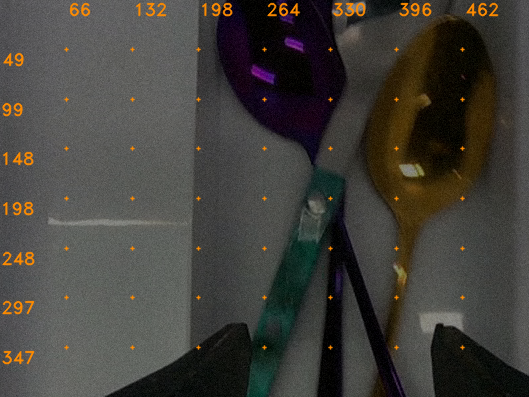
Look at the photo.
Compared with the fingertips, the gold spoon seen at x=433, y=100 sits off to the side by 3.1 cm to the right.
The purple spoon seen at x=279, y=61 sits 9.5 cm from the gripper's fingertips.
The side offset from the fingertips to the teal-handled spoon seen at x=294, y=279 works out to 1.6 cm to the left.
